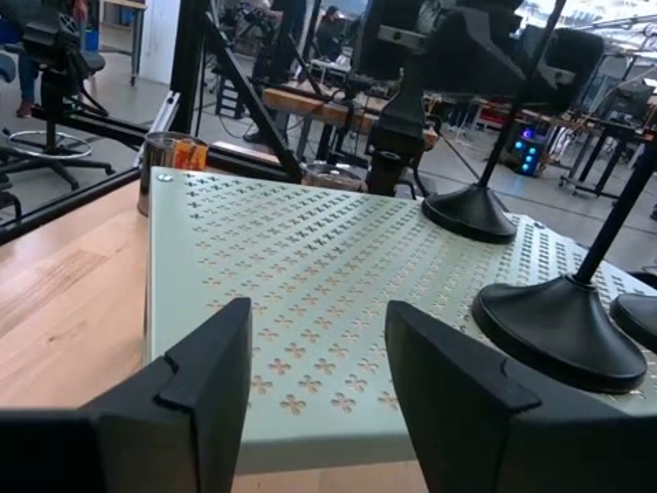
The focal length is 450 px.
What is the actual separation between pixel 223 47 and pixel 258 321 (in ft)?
2.135

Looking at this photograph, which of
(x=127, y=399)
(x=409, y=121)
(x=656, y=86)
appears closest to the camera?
(x=127, y=399)

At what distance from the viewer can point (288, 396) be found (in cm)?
12.3

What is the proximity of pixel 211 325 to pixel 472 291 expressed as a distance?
0.168m

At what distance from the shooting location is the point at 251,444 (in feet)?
0.357

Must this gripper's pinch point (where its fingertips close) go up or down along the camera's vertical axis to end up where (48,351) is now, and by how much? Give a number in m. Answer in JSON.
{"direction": "down", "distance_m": 0.054}

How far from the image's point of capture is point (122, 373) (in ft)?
0.940

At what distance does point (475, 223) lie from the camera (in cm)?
30.4

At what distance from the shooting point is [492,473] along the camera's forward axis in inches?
2.57

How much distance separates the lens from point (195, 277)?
17.1 cm

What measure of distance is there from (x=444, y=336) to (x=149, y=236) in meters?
0.153

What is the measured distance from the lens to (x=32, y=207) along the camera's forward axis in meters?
0.457

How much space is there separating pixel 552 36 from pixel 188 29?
1.765ft

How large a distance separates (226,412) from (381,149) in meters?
0.664

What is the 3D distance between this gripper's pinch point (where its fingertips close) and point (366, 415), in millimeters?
35

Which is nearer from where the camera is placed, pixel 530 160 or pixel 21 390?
pixel 21 390

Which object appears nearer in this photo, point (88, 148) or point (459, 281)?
point (459, 281)

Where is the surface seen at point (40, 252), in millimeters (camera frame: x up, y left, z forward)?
(-6, 267, 385)

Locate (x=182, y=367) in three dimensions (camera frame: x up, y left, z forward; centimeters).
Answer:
(-1.9, 2.3, 6.9)

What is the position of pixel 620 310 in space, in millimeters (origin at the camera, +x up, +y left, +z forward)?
(-33, -151, 247)

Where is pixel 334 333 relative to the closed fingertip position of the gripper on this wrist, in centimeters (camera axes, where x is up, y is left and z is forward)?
(-1.3, -0.3, 4.8)

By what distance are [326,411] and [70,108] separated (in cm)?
84.2

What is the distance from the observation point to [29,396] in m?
0.249

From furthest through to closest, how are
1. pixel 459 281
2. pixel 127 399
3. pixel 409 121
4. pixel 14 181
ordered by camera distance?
pixel 14 181 → pixel 409 121 → pixel 459 281 → pixel 127 399

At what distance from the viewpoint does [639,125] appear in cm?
500.9

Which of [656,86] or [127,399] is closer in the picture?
[127,399]

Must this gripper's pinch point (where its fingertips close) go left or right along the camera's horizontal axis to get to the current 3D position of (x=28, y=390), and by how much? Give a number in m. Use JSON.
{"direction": "left", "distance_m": 0.182}
